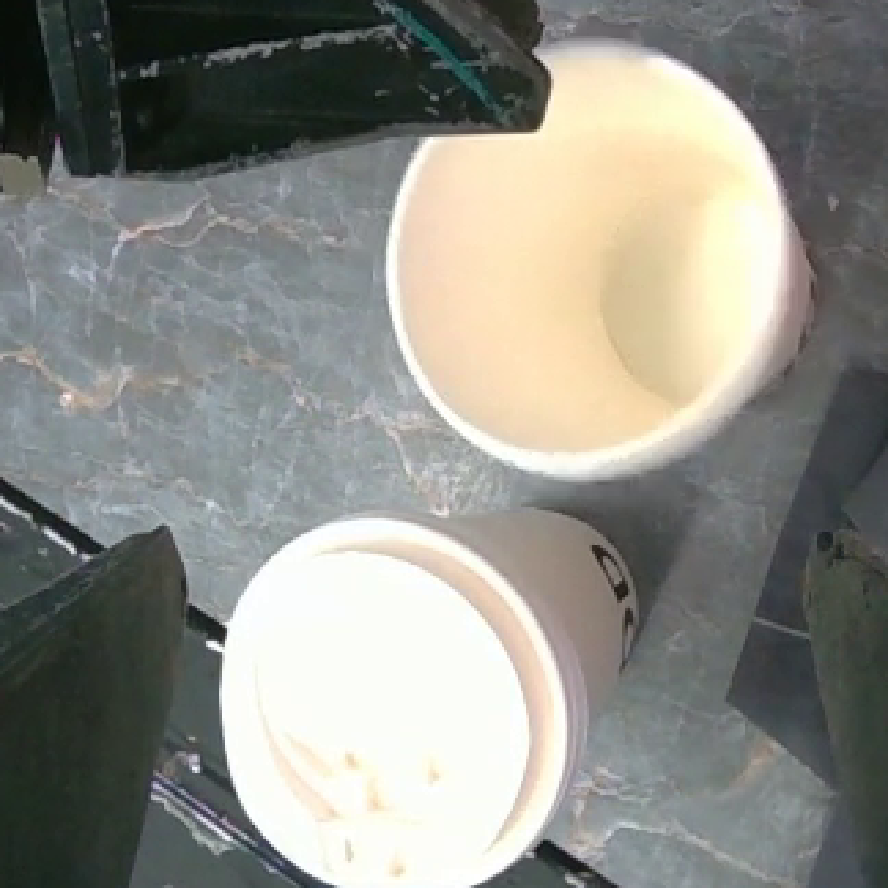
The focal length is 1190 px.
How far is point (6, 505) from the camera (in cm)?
45.7
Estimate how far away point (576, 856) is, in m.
0.380
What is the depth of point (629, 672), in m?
0.369
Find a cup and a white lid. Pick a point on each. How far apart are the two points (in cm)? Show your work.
Cup: at (434, 631), depth ≈ 25.9 cm
White lid: at (376, 733), depth ≈ 26.9 cm
Difference across the image ≈ 2.8 cm
Depth difference = 26.9 − 25.9 = 1.0 cm
Distance = √(difference across the image² + depth difference²) = √(2.8² + 1.0²) = 3.0 cm
